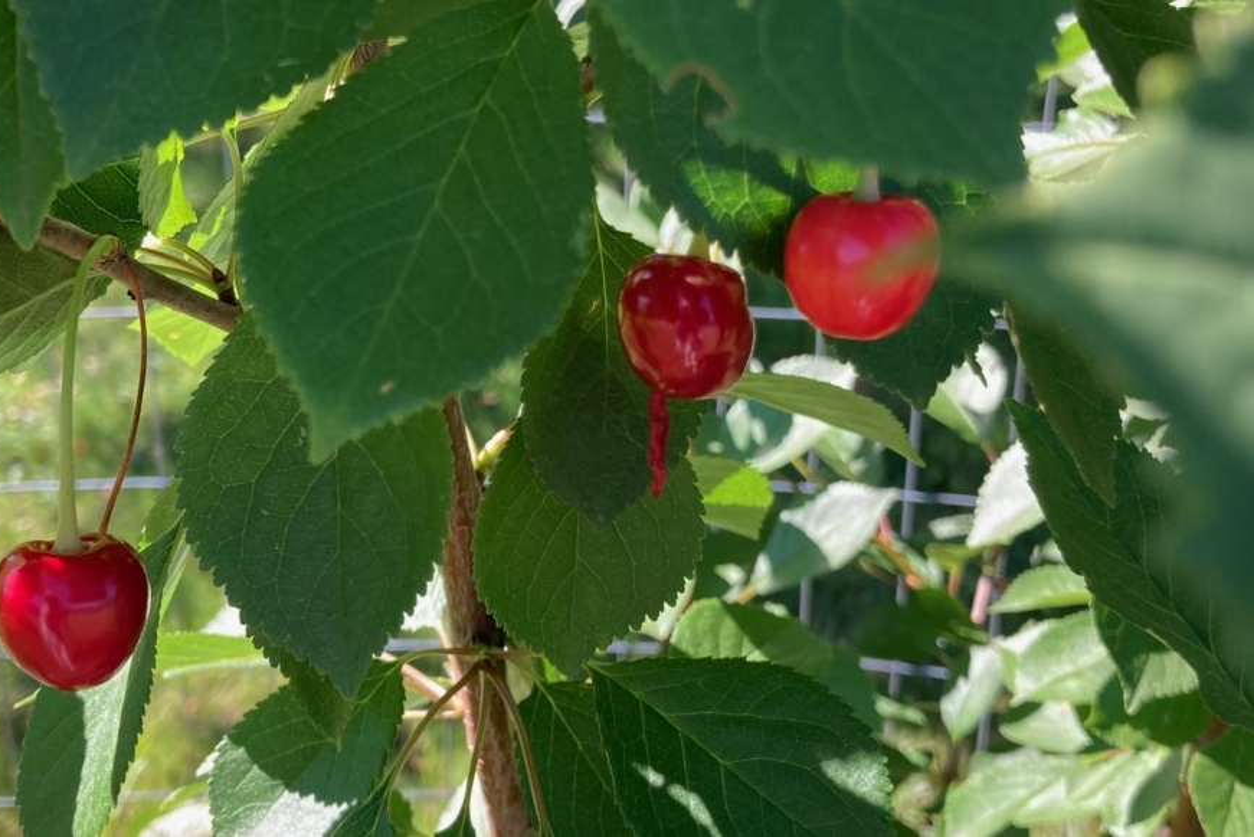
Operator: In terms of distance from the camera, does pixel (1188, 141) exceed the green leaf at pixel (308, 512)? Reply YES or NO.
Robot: NO.
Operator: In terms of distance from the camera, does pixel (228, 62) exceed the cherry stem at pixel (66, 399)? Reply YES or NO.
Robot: NO.
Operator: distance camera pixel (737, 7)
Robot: That's 17.4 cm.
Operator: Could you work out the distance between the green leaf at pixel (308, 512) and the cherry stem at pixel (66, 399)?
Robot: Around 3.5 cm.
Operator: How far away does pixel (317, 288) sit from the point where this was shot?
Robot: 19.5 cm, roughly.
